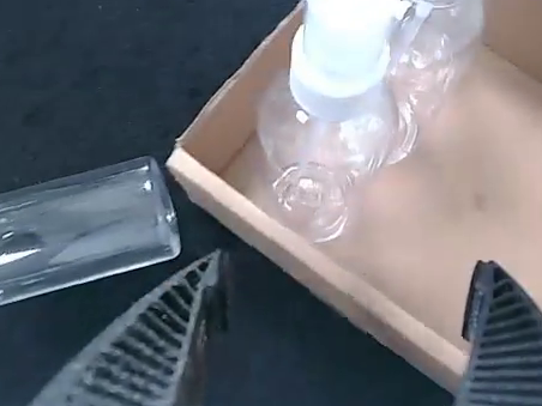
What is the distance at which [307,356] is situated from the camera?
22.4 cm

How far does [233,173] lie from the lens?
24.4 cm

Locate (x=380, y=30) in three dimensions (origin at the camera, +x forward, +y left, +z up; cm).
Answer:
(11.9, -2.4, 3.8)

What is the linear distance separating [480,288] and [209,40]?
19.2cm

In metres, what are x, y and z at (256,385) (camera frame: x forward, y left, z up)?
(0.222, 0.006, -0.074)

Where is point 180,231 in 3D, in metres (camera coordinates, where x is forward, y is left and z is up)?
(0.241, 0.040, -0.013)

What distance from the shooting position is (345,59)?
0.413 feet

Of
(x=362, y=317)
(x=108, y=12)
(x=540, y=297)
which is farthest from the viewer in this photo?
(x=108, y=12)

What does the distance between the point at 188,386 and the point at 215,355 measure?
0.137 metres

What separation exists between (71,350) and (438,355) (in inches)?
5.88

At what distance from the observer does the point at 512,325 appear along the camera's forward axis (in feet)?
0.361

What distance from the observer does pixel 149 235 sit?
0.703 ft

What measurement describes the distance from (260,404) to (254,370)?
0.013m

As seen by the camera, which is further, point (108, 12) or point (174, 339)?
point (108, 12)

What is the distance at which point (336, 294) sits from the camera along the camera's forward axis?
0.186 meters

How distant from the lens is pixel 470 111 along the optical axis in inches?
9.89

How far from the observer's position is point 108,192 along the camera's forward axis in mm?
215

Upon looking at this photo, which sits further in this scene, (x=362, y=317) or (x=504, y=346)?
(x=362, y=317)

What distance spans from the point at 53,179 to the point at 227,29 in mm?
109

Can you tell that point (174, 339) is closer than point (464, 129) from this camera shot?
Yes

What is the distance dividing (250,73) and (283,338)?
108mm

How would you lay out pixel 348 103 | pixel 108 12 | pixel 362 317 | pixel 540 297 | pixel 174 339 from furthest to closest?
1. pixel 108 12
2. pixel 540 297
3. pixel 362 317
4. pixel 348 103
5. pixel 174 339

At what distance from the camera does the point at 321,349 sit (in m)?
0.224
